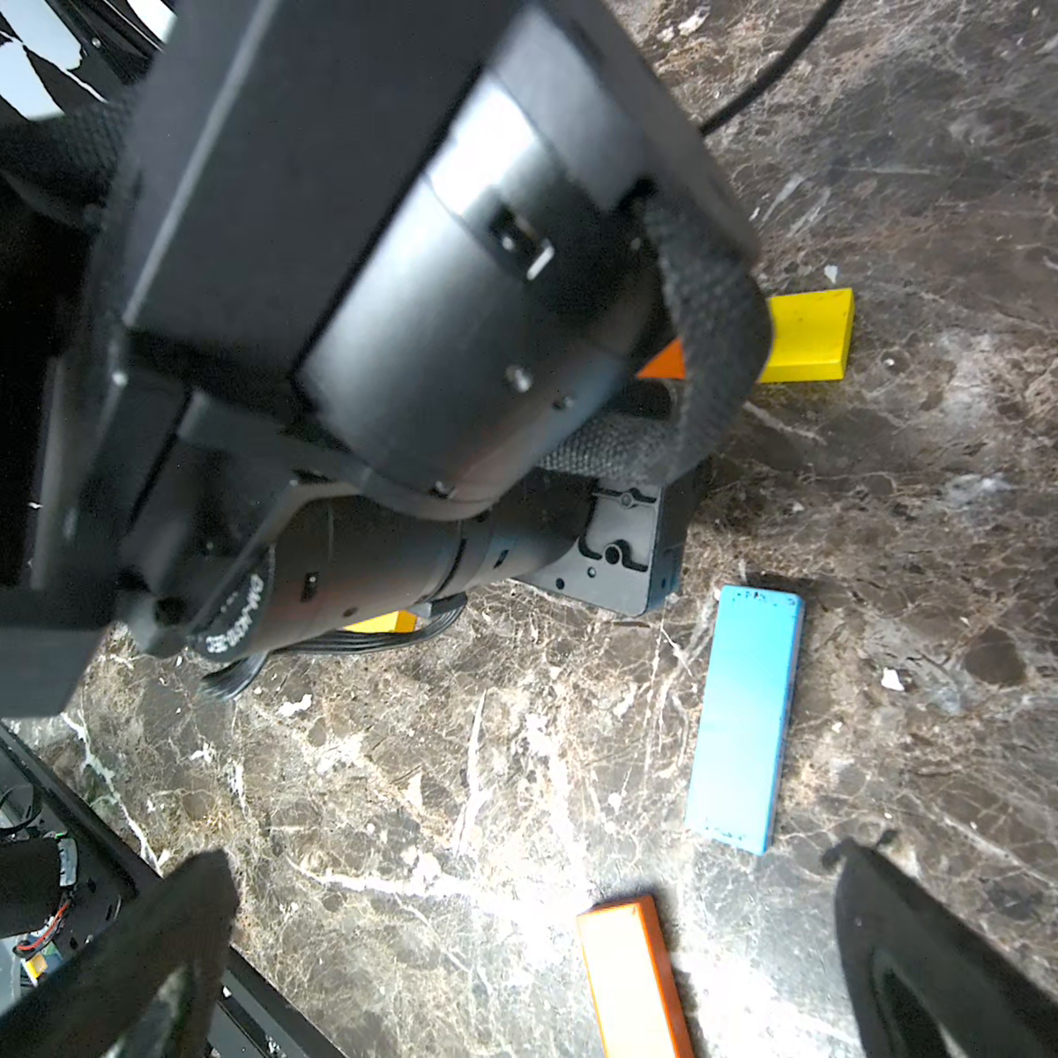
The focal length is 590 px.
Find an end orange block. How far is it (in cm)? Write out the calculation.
Location: (638, 1008)
Endpoints: (592, 995), (671, 976)
Apparent size = sqrt((671 - 592)^2 + (995 - 976)^2) = 81 px
True size: about 3.1 cm
Distance = focal length * true size / apparent size = 590 * 3.1 / 81 = 22.6 cm
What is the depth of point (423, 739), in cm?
31.4
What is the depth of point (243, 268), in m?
0.066
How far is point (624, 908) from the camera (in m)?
0.226
